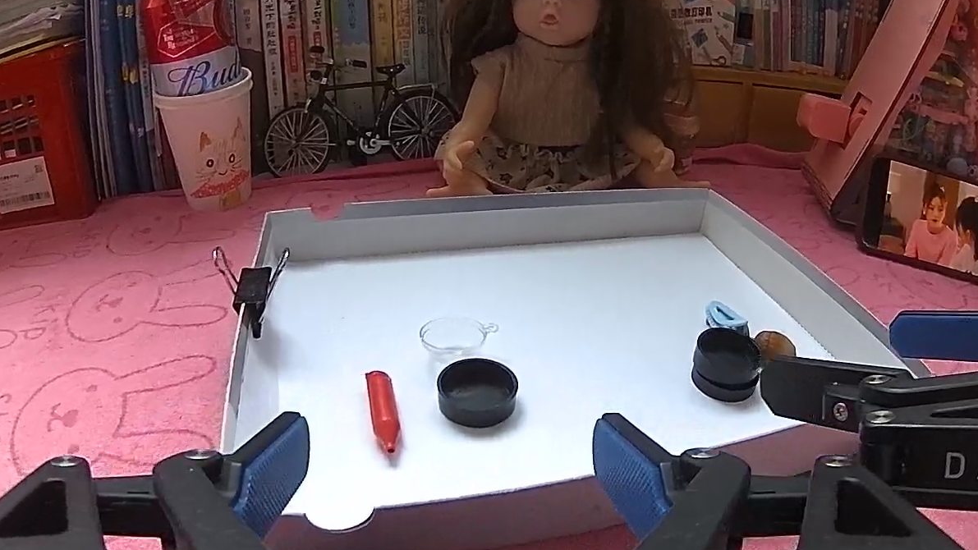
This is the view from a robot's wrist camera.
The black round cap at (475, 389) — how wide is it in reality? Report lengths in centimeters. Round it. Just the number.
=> 3
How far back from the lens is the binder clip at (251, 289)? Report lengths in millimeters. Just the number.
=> 274
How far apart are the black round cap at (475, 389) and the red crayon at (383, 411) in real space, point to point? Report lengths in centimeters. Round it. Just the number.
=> 4
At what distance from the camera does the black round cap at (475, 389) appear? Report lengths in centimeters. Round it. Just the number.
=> 26
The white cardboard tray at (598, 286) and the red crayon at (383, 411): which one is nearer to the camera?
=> red crayon
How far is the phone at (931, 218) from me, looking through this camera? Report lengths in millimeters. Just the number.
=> 376
